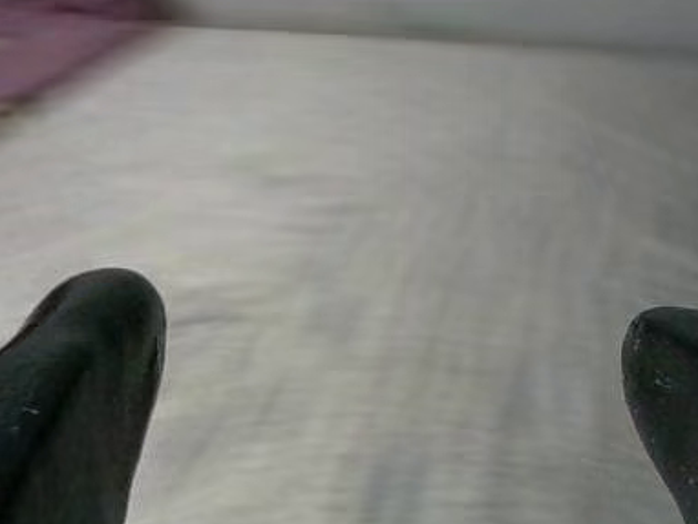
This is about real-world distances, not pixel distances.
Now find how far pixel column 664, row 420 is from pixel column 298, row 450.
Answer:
Roughly 18.6 in.
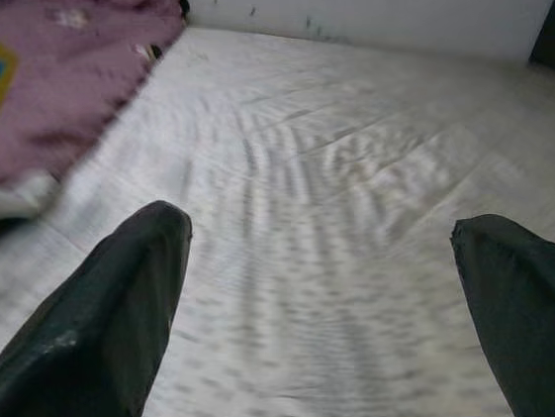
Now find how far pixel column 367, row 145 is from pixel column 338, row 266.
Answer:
Roughly 12.3 in.
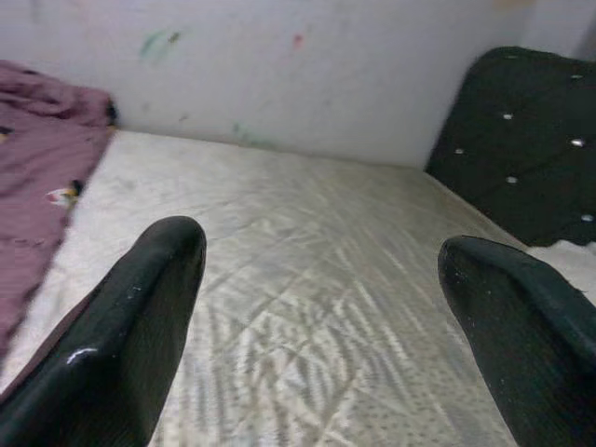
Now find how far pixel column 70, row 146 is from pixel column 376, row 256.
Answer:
Roughly 32.3 in.
